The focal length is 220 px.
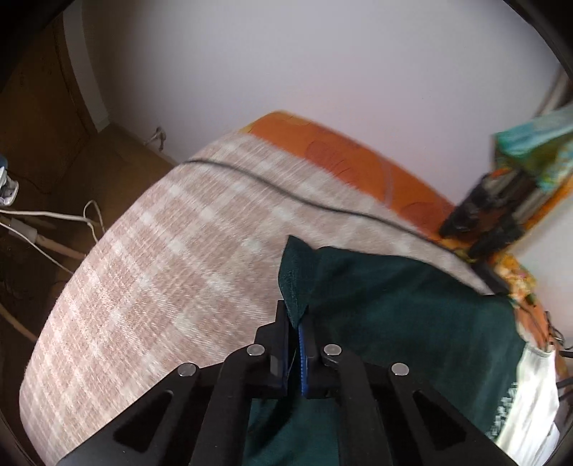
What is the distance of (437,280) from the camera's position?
5.80 inches

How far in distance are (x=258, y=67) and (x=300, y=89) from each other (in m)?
0.079

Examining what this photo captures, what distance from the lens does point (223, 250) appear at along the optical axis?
15.8 centimetres

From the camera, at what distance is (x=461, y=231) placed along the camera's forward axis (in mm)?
170

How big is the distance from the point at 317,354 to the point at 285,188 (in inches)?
5.97

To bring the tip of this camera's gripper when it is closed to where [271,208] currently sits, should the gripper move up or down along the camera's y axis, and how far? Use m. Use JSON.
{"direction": "up", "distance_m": 0.069}

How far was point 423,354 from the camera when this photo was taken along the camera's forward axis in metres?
0.119

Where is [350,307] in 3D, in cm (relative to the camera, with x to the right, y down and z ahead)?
(4.2, 4.0, 14.3)

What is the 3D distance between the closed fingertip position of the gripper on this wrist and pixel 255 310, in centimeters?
2.6

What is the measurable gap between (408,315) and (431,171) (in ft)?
0.615

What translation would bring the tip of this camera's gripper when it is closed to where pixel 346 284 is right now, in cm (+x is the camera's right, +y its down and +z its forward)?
(4.1, -1.0, 2.4)

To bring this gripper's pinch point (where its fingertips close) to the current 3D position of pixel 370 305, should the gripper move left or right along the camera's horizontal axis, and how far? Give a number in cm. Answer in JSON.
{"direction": "right", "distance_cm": 5.6}

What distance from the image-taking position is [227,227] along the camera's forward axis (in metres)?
0.168

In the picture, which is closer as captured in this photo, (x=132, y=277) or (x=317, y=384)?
(x=317, y=384)

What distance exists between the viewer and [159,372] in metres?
0.115

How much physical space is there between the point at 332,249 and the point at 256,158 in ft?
0.399

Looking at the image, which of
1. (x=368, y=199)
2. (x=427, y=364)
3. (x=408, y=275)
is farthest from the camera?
(x=368, y=199)

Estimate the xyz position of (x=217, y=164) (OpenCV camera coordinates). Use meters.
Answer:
(-0.072, -0.083, 0.202)

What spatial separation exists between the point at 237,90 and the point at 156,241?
0.289 meters

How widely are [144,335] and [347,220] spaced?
0.187m

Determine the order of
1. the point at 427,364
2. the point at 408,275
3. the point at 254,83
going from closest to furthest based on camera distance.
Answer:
the point at 427,364 → the point at 408,275 → the point at 254,83

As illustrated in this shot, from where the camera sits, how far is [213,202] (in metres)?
0.179

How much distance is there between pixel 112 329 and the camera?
12.3 centimetres

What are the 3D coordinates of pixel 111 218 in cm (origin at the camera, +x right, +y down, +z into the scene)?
(-59.9, -10.1, 56.5)

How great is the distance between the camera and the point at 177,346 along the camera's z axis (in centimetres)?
12.5

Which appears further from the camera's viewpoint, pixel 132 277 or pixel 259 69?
pixel 259 69

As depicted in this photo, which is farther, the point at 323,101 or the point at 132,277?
the point at 323,101
